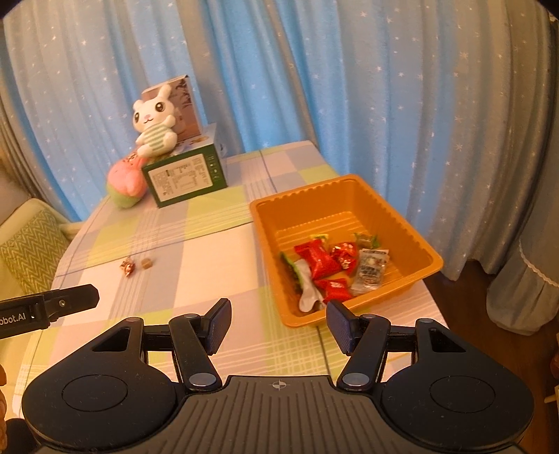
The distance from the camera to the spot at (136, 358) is 0.061 meters.
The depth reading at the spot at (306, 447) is 0.037 meters.
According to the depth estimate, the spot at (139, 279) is 0.470 meters from the camera.
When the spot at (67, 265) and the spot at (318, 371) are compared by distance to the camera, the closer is the spot at (318, 371).
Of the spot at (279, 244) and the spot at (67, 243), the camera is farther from the spot at (67, 243).
